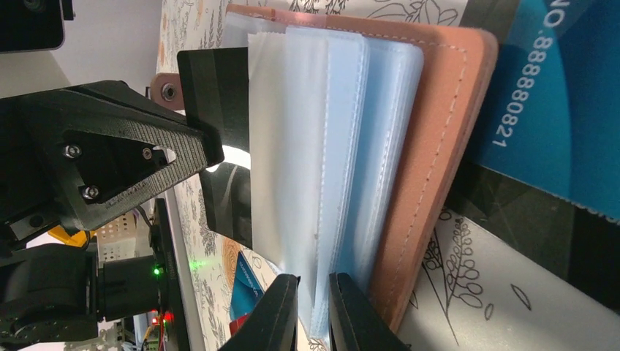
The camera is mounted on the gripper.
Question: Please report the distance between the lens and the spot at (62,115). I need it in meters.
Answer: 0.133 m

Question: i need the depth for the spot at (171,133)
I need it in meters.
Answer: 0.135 m

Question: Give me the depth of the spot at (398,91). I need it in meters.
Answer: 0.063 m

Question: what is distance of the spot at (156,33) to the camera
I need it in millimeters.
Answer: 446 mm

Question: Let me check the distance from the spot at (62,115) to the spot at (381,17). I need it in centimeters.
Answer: 13.5 cm

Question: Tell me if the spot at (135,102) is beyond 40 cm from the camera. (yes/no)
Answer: no

